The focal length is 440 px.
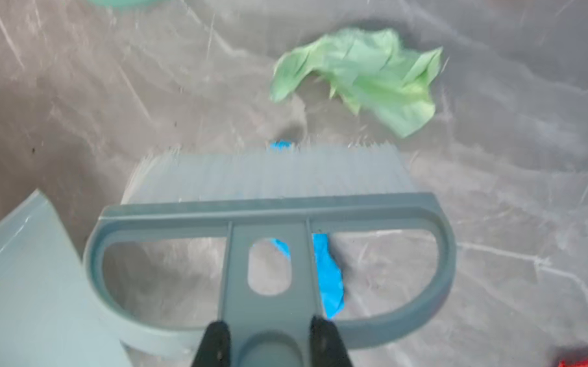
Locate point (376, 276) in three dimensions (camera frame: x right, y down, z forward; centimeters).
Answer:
(5.0, 5.1, 29.0)

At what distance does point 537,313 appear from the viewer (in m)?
0.28

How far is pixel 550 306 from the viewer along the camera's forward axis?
0.909 ft

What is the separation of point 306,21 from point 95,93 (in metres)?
0.17

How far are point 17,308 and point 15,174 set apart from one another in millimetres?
109

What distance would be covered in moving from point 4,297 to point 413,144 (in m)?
0.27

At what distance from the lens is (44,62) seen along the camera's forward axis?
33.7 cm

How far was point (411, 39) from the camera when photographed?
30.5cm

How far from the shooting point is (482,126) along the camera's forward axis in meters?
0.29

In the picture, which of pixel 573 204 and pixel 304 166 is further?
pixel 573 204

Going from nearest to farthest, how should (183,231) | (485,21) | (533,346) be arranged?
1. (183,231)
2. (533,346)
3. (485,21)

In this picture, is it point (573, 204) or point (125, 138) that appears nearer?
point (573, 204)

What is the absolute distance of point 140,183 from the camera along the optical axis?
0.13m

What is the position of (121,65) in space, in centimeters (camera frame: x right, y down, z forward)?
(-13.7, -8.8, 32.9)

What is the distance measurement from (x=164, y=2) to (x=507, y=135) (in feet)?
0.88

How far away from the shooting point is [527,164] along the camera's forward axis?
287 mm

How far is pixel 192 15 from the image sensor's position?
1.073 feet

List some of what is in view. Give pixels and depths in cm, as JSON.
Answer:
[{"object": "brush", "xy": [270, 182], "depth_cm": 13.3}]
